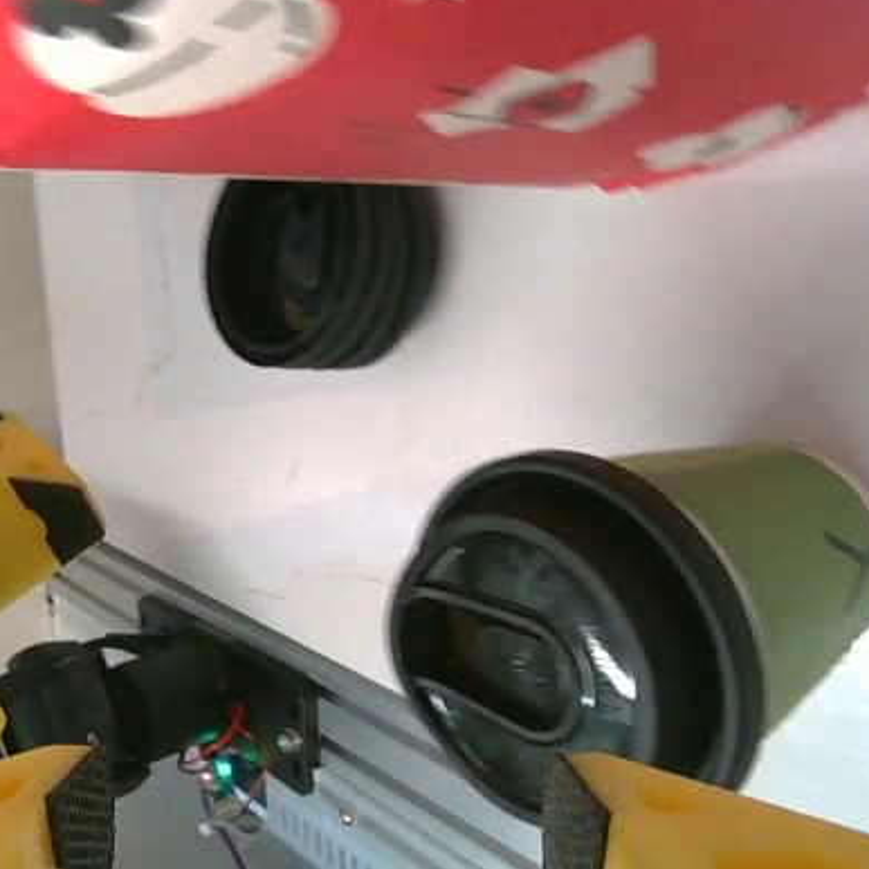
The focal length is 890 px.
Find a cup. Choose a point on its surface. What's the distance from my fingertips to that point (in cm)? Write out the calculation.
Where the fingertips would meet: at (329, 789), depth ~ 9.4 cm
Cup: at (643, 607), depth ~ 16.3 cm
Ahead = object depth - fingertip depth = 16.3 - 9.4 = 6.9 cm
Right of the fingertips ~ 5.9 cm
Down from the fingertips ~ -0.9 cm
Distance = sqrt(ahead**2 + right**2 + down**2) = sqrt(6.9**2 + 5.9**2 + (-0.9)**2) = 9.1 cm
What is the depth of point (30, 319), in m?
0.764
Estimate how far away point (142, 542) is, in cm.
62.9
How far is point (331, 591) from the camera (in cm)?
45.0
